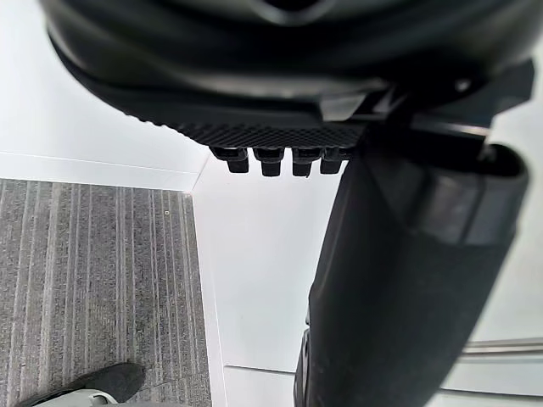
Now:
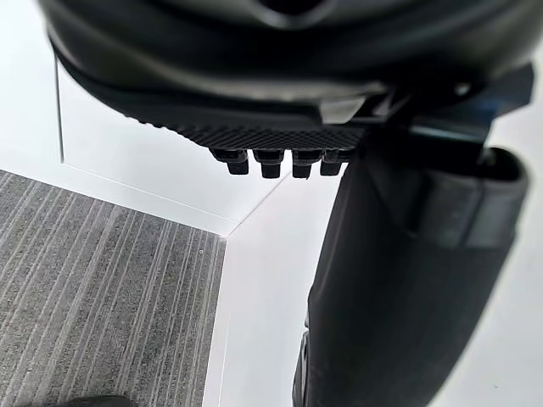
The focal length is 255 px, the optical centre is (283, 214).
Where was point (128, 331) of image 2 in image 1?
[113, 305]
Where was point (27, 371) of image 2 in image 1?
[22, 367]
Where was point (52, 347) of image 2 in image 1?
[38, 339]
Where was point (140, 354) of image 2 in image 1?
[132, 323]
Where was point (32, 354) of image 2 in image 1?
[21, 351]
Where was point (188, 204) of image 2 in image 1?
[135, 165]
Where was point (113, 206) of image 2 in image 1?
[51, 184]
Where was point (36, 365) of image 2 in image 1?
[29, 359]
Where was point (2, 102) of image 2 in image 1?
out of view
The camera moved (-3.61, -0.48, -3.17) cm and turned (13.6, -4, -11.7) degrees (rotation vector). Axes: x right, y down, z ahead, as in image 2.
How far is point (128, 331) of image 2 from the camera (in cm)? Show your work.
In image 1: (113, 305)
Lens distortion: small
Without the rotation = (113, 305) rotated by (-13.6, 4, 11.7) degrees = (100, 335)
Shift in x = 100 − 128 = -28 px
Pixels from centre = 100 − 283 = -183 px
Depth = (focal length × move right − pixels from centre × move ahead) ÷ shift = (255 × (-3.61) − (-183) × (-3.17)) ÷ (-28) = (-920.55 − 580.11) ÷ (-28) = -1500.66 ÷ (-28) = 53.6 cm
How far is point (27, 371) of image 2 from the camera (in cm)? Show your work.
In image 1: (22, 367)
Lens distortion: too large to triangulate
Depth ≈ 42.4 cm
